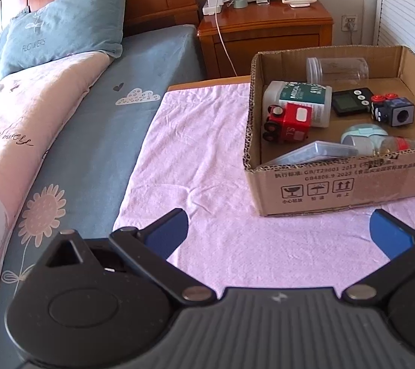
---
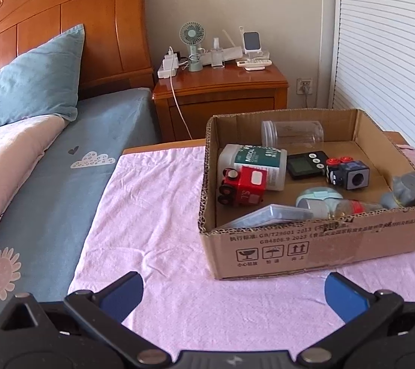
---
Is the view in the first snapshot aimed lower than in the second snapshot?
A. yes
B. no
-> A
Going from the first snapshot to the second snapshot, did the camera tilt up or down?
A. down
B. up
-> B
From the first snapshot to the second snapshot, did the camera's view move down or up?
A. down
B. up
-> B
